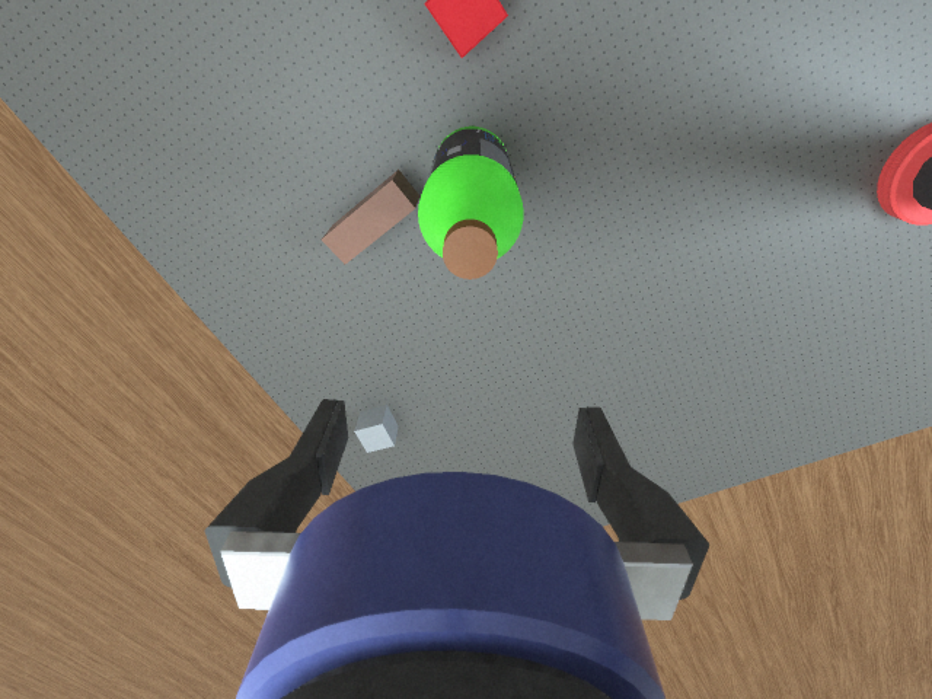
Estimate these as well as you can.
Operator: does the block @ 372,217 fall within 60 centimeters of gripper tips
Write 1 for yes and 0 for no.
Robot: 1
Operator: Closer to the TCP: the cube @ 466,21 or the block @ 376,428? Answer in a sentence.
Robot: Closest is the cube.
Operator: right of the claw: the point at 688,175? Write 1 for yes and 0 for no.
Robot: 1
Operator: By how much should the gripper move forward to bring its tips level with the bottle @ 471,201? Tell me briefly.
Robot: 16.6 centimeters from the fingertips.
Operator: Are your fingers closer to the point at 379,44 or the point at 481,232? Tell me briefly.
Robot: The nearer one: the point at 481,232.
